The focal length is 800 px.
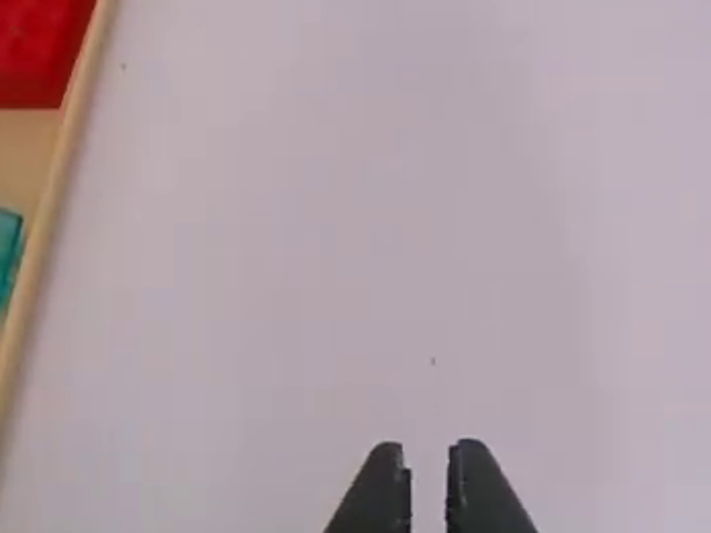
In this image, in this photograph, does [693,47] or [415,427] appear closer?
[415,427]

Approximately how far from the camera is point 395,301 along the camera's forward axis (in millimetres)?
243

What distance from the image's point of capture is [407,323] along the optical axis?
23.9 centimetres

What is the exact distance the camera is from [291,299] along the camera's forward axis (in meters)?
0.246

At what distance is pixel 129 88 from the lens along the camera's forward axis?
0.293 meters

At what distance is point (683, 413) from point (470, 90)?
5.22 inches

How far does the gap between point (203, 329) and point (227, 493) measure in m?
0.049

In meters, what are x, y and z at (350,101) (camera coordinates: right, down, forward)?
(-0.002, -0.060, 0.285)

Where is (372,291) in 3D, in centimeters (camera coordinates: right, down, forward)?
(0.6, 0.7, 24.5)

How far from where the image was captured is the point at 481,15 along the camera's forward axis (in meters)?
0.304

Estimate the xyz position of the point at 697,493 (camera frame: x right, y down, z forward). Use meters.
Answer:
(0.090, 0.060, 0.209)

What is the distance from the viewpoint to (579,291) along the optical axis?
24.1 cm

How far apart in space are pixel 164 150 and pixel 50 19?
6.4 centimetres

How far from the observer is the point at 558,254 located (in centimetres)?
24.8

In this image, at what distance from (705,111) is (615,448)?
131mm

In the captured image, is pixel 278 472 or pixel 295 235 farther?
pixel 295 235

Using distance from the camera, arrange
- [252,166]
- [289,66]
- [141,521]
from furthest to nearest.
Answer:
[289,66] → [252,166] → [141,521]

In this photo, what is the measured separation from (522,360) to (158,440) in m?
0.104

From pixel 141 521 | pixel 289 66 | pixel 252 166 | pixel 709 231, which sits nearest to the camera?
pixel 141 521

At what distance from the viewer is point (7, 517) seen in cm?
21.9

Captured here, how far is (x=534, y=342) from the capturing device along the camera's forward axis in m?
0.234

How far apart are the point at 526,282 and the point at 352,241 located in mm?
56

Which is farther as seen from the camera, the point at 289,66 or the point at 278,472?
the point at 289,66
